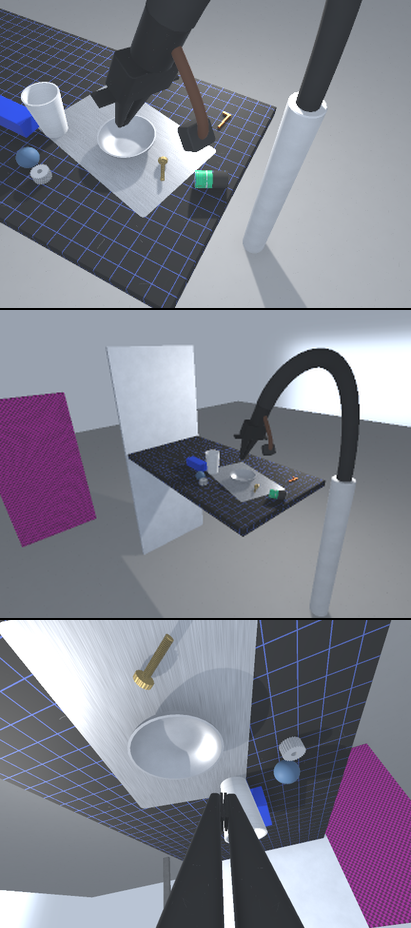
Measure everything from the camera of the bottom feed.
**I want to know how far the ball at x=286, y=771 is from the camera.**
0.328m

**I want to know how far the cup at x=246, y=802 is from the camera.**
0.338m

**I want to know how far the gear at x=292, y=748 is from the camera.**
0.301m

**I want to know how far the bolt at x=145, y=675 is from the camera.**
0.197m

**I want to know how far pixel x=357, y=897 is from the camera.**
1.156m

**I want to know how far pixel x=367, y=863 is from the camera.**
1.218m

